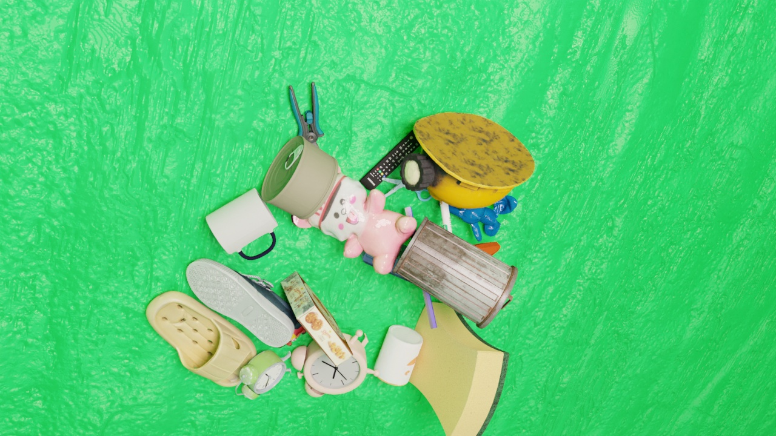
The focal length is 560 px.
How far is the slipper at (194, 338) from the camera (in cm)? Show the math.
Edges: (147, 305), (241, 367)
Physical size across the view ~ 21.1 cm
Size in pixels = sqrt((241 - 147)**2 + (367 - 305)**2) = 113 px
Depth = focal length * physical size / size in pixels = 560 * 21.1 / 113 = 104.6 cm
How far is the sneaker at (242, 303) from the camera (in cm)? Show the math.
Edges: (188, 265), (293, 333)
Physical size across the view ~ 23.4 cm
Size in pixels = sqrt((293 - 188)**2 + (333 - 265)**2) = 125 px
Depth = focal length * physical size / size in pixels = 560 * 23.4 / 125 = 104.8 cm
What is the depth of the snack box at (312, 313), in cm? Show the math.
Edges: (283, 279), (347, 359)
Physical size across the view ~ 19.6 cm
Size in pixels = sqrt((347 - 283)**2 + (359 - 279)**2) = 102 px
Depth = focal length * physical size / size in pixels = 560 * 19.6 / 102 = 107.6 cm
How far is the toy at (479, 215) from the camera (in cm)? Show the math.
Edges: (450, 213), (517, 200)
Physical size across the view ~ 14.2 cm
Size in pixels = sqrt((517 - 450)**2 + (213 - 200)**2) = 68 px
Depth = focal length * physical size / size in pixels = 560 * 14.2 / 68 = 116.9 cm
